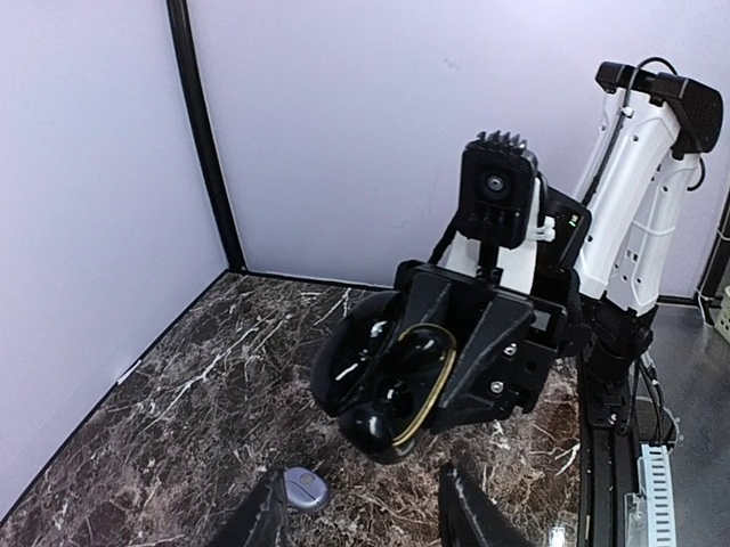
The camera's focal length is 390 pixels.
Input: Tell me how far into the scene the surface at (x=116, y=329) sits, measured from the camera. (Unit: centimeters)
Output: approx. 60.3 centimetres
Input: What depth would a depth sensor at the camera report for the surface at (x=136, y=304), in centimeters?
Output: approx. 64.5 centimetres
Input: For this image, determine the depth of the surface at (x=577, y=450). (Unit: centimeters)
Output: approx. 39.5 centimetres
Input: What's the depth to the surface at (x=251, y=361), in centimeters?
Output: approx. 60.0 centimetres
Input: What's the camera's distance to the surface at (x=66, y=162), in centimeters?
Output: approx. 47.4 centimetres
